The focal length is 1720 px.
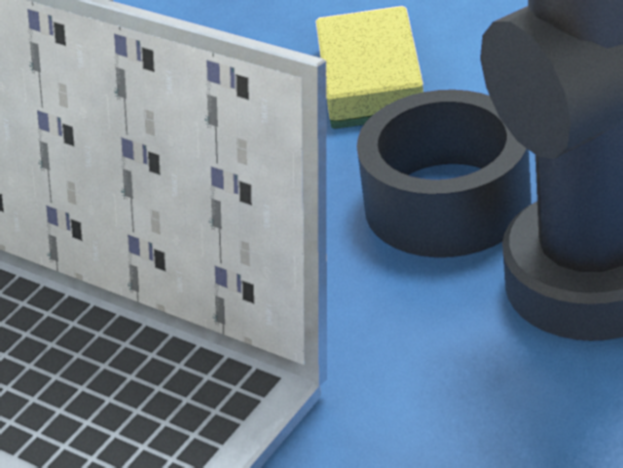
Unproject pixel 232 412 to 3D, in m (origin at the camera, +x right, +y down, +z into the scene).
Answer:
(-0.042, 0.094, 0.900)

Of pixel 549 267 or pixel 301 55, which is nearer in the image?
pixel 301 55

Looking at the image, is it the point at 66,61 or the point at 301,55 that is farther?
the point at 66,61

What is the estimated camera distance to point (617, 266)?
0.921m

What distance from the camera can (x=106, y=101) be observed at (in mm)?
911

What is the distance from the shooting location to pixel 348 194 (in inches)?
41.49

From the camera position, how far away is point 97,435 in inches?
35.41

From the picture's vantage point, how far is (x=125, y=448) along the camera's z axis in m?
0.890

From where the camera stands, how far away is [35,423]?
91.1 cm

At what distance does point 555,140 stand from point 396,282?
172 mm

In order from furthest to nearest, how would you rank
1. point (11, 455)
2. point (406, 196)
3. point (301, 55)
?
point (406, 196), point (11, 455), point (301, 55)

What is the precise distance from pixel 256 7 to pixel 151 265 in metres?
0.341

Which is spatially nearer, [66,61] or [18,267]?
[66,61]

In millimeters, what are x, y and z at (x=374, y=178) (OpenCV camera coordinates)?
(36, -32, 987)

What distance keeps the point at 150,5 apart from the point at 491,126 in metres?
0.332

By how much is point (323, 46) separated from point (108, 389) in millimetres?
317

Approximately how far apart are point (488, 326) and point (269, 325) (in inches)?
4.95

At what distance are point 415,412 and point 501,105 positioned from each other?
16.7 centimetres

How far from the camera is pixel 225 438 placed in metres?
0.887

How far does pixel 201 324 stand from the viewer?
3.093 ft

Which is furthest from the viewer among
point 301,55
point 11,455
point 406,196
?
point 406,196

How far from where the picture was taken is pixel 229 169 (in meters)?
0.880

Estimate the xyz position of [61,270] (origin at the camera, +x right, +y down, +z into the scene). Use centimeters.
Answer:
(-14.4, 2.1, 99.2)
